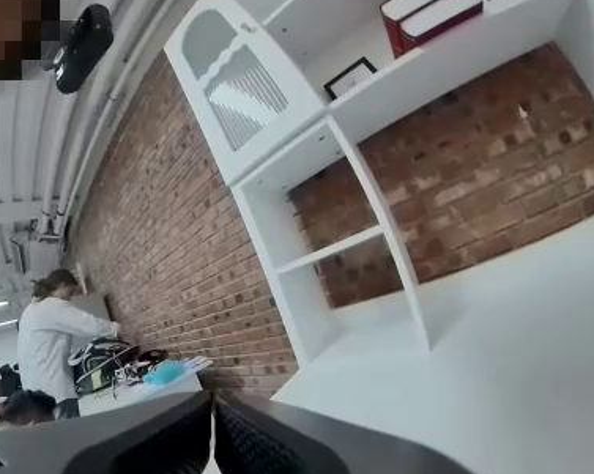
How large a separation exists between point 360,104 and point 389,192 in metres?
0.308

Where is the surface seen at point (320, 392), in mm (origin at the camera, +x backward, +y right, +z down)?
(-412, 61, 293)

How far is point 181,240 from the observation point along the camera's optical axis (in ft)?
3.904

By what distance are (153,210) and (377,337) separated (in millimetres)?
1362

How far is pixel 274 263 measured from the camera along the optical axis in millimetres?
588

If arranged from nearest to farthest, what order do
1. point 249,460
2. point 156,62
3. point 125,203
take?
1. point 249,460
2. point 156,62
3. point 125,203

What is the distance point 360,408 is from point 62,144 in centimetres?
225.6

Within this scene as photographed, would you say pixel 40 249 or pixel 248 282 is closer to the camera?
pixel 248 282

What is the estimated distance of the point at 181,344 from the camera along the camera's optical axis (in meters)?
1.267

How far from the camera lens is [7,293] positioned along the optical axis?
2197mm

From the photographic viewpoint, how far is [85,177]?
1.695m

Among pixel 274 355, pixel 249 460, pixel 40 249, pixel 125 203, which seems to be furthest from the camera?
pixel 40 249

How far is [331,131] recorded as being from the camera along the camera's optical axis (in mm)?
548

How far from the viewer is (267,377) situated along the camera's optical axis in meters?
0.979

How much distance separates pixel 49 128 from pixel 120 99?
2.807 ft

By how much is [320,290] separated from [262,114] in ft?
1.717

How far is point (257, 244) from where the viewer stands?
594 millimetres

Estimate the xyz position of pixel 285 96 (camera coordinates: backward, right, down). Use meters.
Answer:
(-0.521, -0.010, -0.314)

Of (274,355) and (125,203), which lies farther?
(125,203)

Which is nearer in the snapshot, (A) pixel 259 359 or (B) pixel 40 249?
(A) pixel 259 359

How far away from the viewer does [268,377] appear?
974 millimetres

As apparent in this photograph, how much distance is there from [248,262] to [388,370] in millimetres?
712

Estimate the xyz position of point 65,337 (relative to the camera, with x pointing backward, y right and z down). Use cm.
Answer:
(-73.9, -111.9, 48.0)
